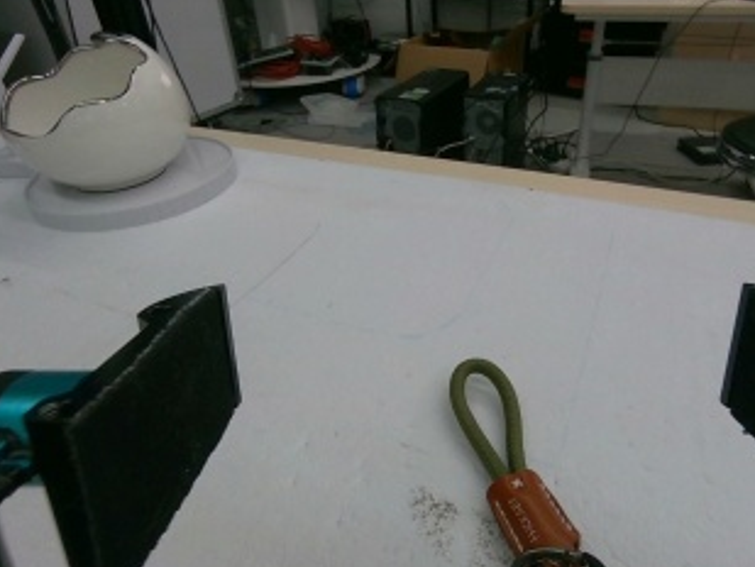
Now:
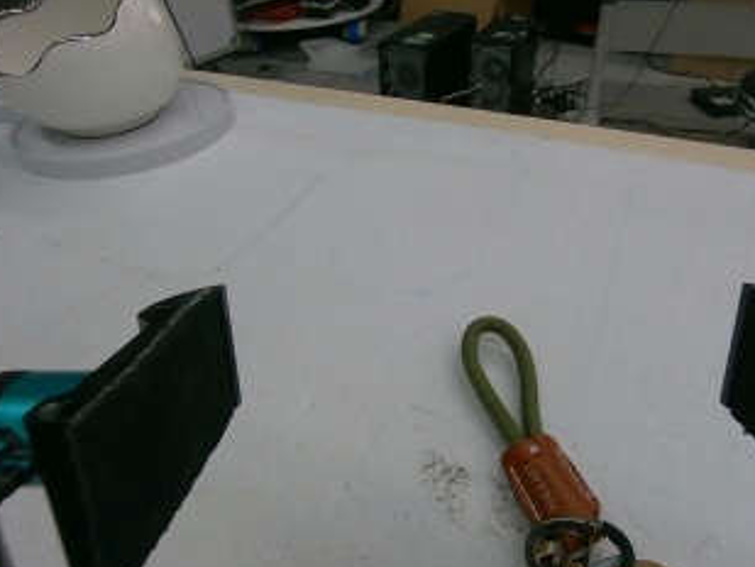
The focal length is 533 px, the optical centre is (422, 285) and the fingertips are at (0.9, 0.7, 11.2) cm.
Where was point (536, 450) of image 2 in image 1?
[519, 485]
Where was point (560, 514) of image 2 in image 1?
[541, 544]
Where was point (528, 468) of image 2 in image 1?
[512, 501]
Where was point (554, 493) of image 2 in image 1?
[536, 525]
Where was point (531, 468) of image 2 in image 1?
[514, 501]
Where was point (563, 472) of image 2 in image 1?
[545, 506]
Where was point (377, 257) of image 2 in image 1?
[371, 304]
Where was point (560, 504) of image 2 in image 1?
[542, 536]
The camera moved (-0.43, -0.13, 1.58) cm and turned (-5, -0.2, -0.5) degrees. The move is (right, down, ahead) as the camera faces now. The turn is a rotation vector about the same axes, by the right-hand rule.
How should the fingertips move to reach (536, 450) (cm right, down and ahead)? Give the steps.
Same point in image 1: (519, 485)
Lens distortion: small
With the camera's turn undone = (519, 485) rotated by (5, 0.2, 0.5) degrees = (517, 434)
Shift in x = 517 − 536 = -19 px
Pixels from centre = 517 − 422 = 95 px
Depth = (focal length × move right − pixels from centre × move ahead) ÷ shift = (533 × (-0.43) − 95 × 1.58) ÷ (-19) = (-229.19 − 150.1) ÷ (-19) = -379.29 ÷ (-19) = 20.0 cm
Right of the camera = (x − centre x) × depth ÷ focal length = (536 − 422) × 20.0 ÷ 533 = 4.3 cm
Down from the camera = (y − centre y) × depth ÷ focal length = (450 − 285) × 20.0 ÷ 533 = 6.2 cm
From the fingertips = (right, down, depth) − fingertips = (4.3, 6.2, 20.0) − (0.9, 0.7, 11.2) = (3.4, 5.5, 8.8) cm
Between the fingers? no
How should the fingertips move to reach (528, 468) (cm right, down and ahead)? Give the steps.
Same point in image 1: (512, 501)
Lens distortion: small
With the camera's turn undone = (512, 501) rotated by (5, 0.2, 0.5) degrees = (509, 449)
Shift in x = 509 − 528 = -19 px
Pixels from centre = 509 − 422 = 87 px
Depth = (focal length × move right − pixels from centre × move ahead) ÷ shift = (533 × (-0.43) − 87 × 1.58) ÷ (-19) = (-229.19 − 137.46) ÷ (-19) = -366.65 ÷ (-19) = 19.3 cm
Right of the camera = (x − centre x) × depth ÷ focal length = (528 − 422) × 19.3 ÷ 533 = 3.8 cm
Down from the camera = (y − centre y) × depth ÷ focal length = (468 − 285) × 19.3 ÷ 533 = 6.6 cm
From the fingertips = (right, down, depth) − fingertips = (3.8, 6.6, 19.3) − (0.9, 0.7, 11.2) = (2.9, 5.9, 8.1) cm
Between the fingers? no
